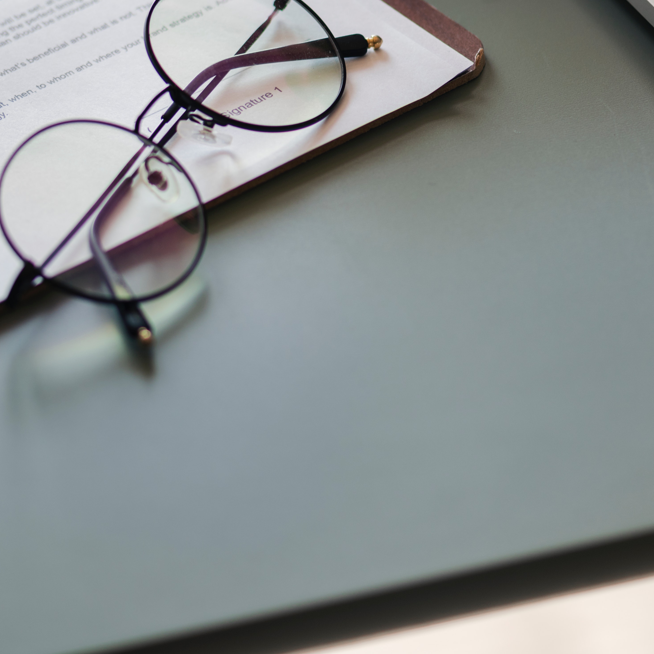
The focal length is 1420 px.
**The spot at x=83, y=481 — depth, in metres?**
0.305 metres

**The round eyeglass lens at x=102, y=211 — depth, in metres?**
0.341 metres

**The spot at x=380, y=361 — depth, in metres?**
0.319 metres

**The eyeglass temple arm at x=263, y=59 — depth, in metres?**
0.372 metres

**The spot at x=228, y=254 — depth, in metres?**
0.341 metres

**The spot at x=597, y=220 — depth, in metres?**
0.341 metres

